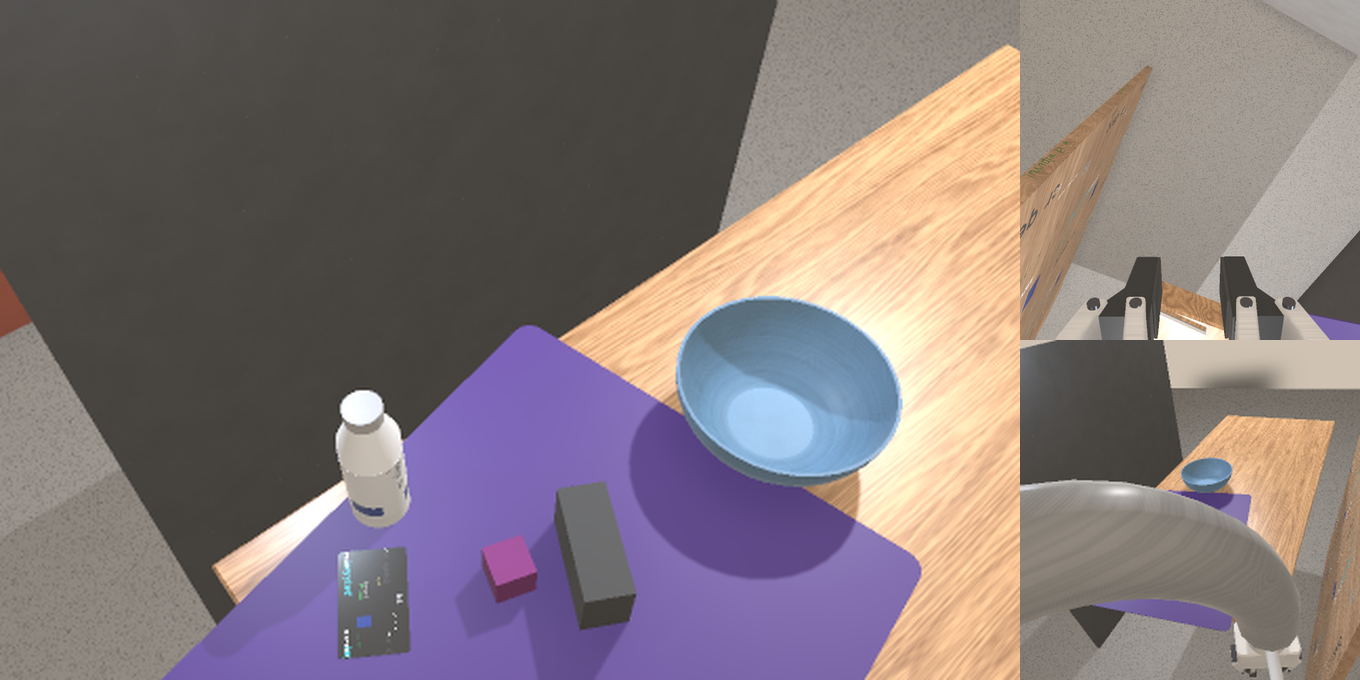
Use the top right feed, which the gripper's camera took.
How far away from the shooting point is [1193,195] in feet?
4.093

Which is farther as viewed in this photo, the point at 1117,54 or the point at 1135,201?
the point at 1135,201

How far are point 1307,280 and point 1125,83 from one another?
1.150 meters

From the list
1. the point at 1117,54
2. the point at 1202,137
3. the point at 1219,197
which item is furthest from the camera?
the point at 1219,197

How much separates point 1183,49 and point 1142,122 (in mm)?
284

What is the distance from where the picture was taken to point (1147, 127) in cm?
113.2

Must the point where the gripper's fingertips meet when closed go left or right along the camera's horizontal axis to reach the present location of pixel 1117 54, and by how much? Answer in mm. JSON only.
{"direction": "left", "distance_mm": 238}

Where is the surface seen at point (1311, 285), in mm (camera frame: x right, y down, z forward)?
(552, 520, 1427)

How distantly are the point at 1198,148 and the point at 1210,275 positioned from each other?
0.618m

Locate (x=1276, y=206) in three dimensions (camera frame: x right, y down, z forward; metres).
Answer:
(0.344, 0.146, 1.261)

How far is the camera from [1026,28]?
3.275 feet

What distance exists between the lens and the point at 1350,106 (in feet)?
3.554

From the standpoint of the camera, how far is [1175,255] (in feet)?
4.528

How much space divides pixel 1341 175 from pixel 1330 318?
1.049 m

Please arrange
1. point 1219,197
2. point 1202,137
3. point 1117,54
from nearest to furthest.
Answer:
point 1117,54
point 1202,137
point 1219,197

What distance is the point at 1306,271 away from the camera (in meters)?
1.400

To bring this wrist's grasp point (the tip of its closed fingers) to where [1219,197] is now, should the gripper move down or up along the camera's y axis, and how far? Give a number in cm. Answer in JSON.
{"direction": "down", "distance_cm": 6.0}

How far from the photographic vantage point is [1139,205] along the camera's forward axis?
1.273 m

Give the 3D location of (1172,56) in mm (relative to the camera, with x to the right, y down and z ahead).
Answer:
(-57, -371, 1026)

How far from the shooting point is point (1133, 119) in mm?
1121

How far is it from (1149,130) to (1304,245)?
810 millimetres

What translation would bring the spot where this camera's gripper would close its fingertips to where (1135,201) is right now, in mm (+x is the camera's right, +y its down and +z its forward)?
(-222, 79, 1123)

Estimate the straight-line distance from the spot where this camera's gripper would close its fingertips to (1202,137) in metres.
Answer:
1.014

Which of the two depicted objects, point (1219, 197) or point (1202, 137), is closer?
point (1202, 137)

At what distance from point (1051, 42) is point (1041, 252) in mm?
797

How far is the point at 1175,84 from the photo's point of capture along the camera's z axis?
106.4 cm
